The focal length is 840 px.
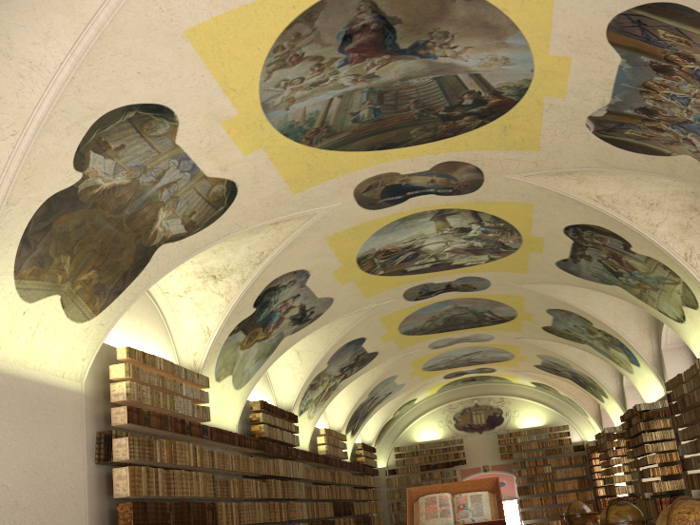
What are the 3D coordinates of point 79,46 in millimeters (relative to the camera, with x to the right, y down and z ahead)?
(-2892, -2309, 9155)

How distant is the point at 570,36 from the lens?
34.8ft

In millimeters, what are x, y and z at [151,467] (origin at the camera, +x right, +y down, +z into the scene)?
(-3538, 3658, 14963)

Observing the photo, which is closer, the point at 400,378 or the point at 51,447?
the point at 51,447

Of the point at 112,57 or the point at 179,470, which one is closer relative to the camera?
the point at 112,57

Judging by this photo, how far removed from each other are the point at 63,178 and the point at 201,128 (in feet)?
6.55

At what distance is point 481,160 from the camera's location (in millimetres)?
14755

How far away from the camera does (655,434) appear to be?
75.1 ft

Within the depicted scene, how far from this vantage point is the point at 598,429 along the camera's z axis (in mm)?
38911

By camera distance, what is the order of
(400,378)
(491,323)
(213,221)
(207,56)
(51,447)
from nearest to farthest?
(207,56), (51,447), (213,221), (491,323), (400,378)

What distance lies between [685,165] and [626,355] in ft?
43.8

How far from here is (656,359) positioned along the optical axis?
77.7ft

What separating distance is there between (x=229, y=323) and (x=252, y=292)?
88 cm

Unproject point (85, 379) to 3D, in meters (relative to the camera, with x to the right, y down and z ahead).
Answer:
(-4.15, 1.85, 13.22)

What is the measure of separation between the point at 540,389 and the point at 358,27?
33182 millimetres

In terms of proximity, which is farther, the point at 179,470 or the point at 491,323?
the point at 491,323

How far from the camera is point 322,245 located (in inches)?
688

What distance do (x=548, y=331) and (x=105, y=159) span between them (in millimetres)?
19740

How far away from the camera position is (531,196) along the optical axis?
53.2 ft

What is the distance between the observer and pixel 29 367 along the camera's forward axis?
460 inches

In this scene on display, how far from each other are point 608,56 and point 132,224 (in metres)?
7.02

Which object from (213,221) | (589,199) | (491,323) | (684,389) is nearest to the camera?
(213,221)

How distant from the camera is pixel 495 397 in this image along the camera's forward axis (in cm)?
4141
